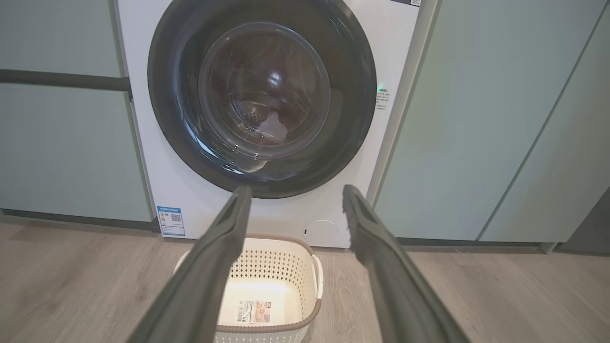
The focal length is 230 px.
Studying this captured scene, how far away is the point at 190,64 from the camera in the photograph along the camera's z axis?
489 millimetres

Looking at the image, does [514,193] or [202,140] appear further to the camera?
[514,193]

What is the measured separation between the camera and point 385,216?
717mm

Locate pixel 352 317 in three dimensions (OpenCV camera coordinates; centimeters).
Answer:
(12.4, 39.3, 58.7)

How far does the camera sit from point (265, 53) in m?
0.50

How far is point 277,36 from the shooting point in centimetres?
48.1

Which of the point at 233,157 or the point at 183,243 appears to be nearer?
the point at 233,157

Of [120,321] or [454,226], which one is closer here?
[120,321]

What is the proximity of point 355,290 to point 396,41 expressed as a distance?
64.5 cm

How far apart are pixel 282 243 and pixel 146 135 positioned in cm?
43.3

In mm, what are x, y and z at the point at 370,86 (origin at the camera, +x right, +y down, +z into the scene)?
(142, -166, 499)

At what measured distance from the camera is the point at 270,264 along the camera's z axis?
63.3 centimetres

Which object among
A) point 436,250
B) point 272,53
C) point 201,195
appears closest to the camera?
point 272,53

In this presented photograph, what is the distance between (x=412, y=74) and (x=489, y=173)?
0.40m

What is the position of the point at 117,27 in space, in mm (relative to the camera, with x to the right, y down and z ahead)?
(-378, -277, 455)

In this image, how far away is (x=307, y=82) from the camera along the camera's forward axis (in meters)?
0.53

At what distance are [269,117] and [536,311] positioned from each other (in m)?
0.97

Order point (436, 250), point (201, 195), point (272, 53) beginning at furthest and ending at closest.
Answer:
point (436, 250), point (201, 195), point (272, 53)

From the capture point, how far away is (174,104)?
1.680 feet

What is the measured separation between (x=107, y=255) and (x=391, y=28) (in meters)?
0.98

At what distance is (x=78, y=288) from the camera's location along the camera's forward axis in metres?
0.58

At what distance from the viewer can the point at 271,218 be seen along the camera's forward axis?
27.32 inches

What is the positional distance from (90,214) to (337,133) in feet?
2.50
